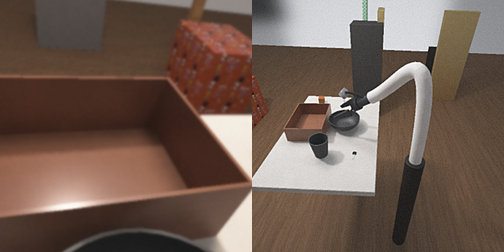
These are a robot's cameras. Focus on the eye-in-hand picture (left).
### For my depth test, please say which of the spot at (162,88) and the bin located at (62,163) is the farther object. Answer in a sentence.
It's the spot at (162,88).

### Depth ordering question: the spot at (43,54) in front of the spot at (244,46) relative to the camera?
no

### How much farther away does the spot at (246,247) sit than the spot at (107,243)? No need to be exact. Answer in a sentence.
The gap is 0.07 metres.

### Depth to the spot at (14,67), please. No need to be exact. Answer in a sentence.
The depth is 2.11 metres.

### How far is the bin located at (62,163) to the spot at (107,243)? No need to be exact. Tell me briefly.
roughly 0.14 metres

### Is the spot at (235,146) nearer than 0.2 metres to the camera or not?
no

